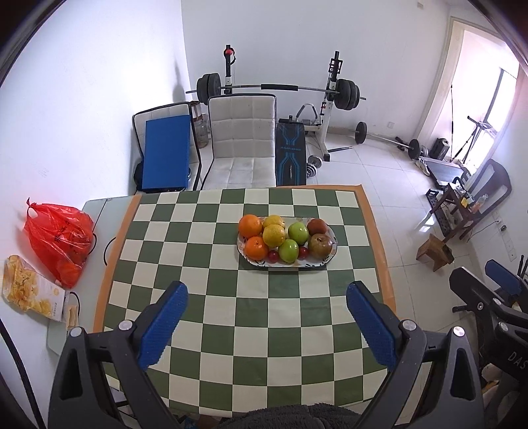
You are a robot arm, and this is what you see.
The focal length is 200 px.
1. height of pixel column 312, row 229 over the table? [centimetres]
It's 4.6 centimeters up.
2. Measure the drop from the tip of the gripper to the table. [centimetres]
The drop is 36.2 centimeters.
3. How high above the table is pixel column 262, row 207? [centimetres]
It's 0.0 centimeters up.
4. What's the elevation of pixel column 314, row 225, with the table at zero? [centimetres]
Its height is 5.3 centimeters.
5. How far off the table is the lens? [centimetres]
It's 49.0 centimeters up.
